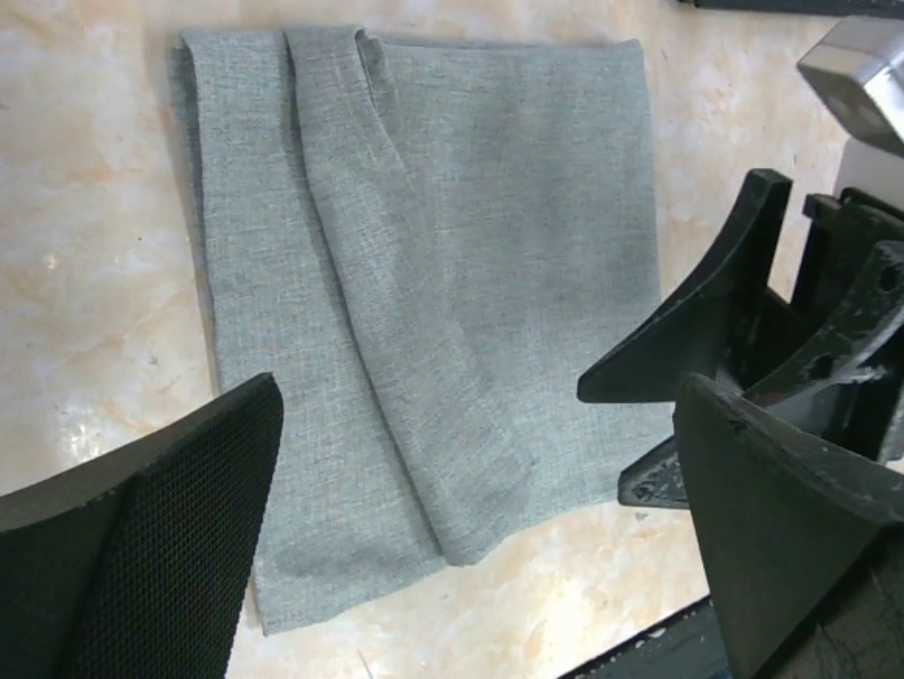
Going 9 centimetres along the direction the fingers point: short of the grey-green cloth at pixel <423, 173> still? Format: JSON
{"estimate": true}
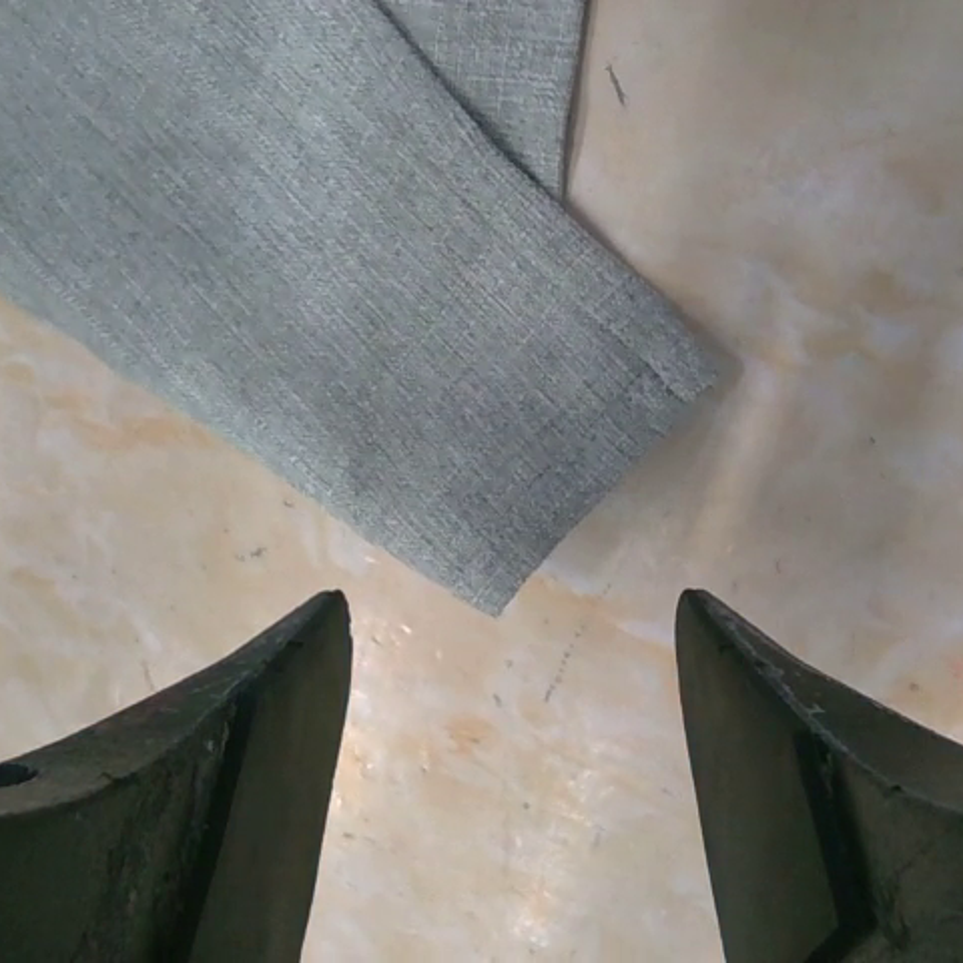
Going 20 centimetres along the direction the fingers point: short of the grey-green cloth at pixel <231, 179> still? Format: JSON
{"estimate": false}
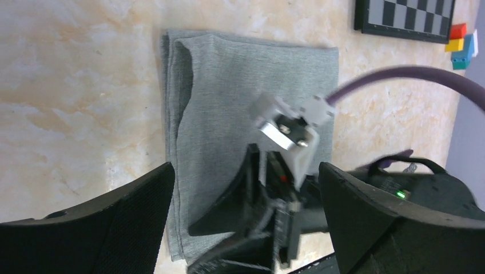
Going 7.1 centimetres along the direction the fingers point: short of the grey-green cloth at pixel <223, 67> still? Format: JSON
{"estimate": true}
